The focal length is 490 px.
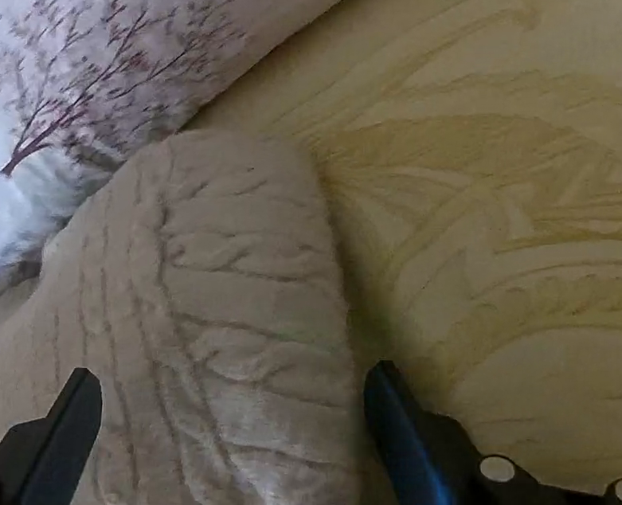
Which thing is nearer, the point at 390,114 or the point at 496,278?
the point at 496,278

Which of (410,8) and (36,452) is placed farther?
(410,8)

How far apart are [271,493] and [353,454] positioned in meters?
0.020

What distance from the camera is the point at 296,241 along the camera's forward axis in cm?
12.6

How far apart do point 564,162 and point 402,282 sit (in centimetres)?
5.1

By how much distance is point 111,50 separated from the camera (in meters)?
0.154

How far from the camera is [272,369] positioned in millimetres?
106

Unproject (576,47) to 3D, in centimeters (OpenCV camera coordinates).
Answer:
(7.3, -5.4, 11.0)

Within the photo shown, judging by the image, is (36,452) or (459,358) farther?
(459,358)

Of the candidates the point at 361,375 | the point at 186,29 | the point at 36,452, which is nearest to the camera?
the point at 36,452

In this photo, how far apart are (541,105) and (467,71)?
2.6 cm

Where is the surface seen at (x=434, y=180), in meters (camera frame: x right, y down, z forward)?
(0.033, -0.019, 0.127)

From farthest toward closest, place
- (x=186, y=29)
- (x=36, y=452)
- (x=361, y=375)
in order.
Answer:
(x=186, y=29) → (x=361, y=375) → (x=36, y=452)

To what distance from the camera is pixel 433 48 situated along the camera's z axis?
13.9cm

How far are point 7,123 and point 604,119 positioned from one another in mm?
212

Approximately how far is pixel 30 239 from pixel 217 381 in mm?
179

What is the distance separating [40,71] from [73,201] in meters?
0.073

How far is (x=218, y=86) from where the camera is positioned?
0.585ft

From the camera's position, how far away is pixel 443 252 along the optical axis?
12.0 cm

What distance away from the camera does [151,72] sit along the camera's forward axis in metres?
0.164

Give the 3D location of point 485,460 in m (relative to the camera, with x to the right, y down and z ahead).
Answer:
(0.033, 0.038, 0.080)

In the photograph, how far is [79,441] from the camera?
94 mm

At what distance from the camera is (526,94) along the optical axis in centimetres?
11.7
